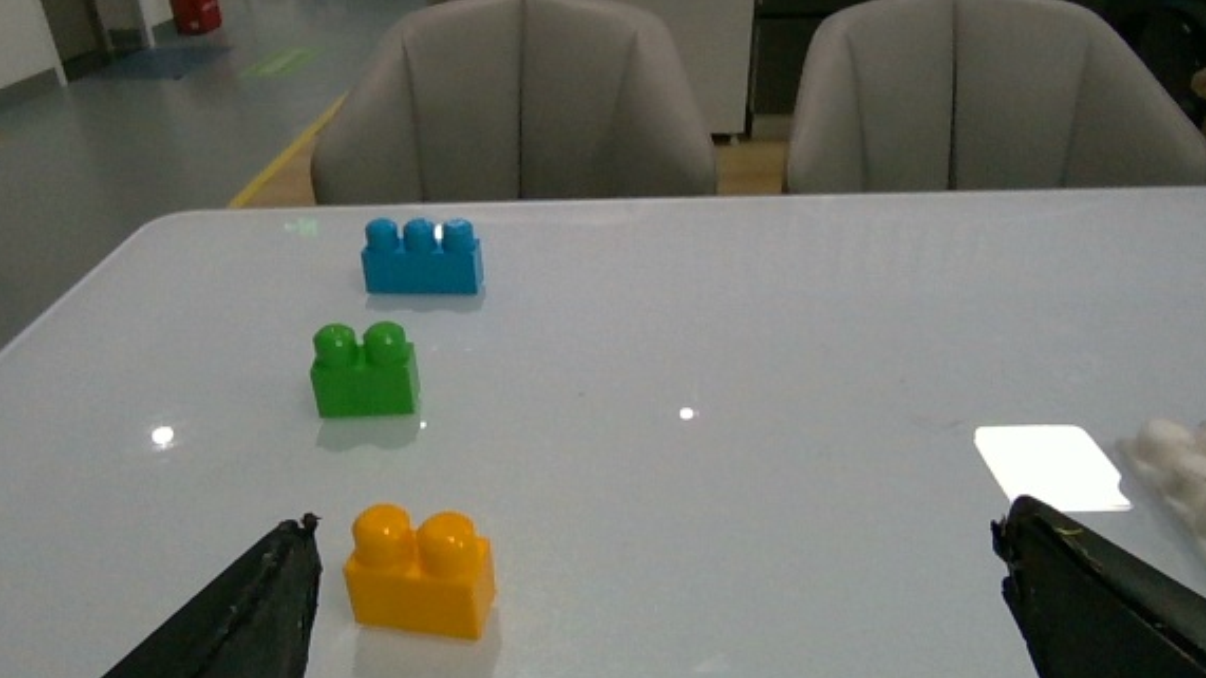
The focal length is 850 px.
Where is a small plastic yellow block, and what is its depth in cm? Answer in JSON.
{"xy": [423, 581], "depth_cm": 38.4}
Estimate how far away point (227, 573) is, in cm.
8.8
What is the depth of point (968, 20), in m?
1.013
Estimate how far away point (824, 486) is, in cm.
48.7
